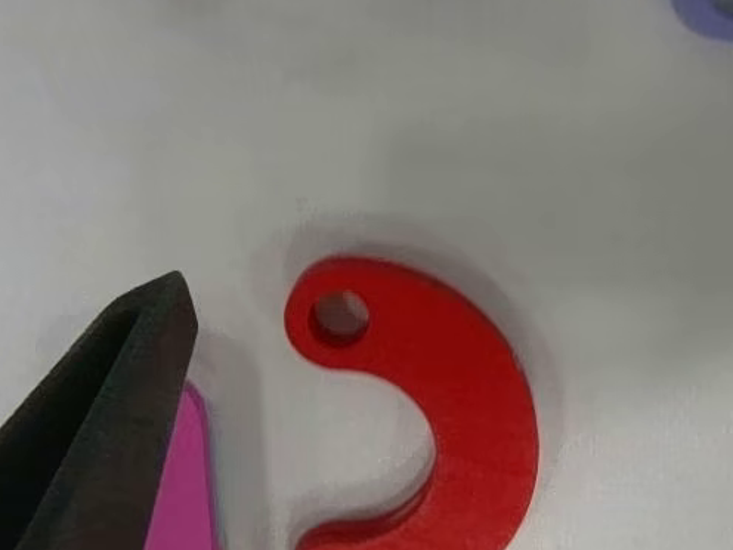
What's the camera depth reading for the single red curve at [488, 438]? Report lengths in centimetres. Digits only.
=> 16.5
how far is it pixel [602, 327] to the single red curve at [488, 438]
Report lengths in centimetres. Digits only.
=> 2.8
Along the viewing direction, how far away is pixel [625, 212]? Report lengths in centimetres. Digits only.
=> 15.9
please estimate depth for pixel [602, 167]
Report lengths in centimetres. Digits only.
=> 15.8
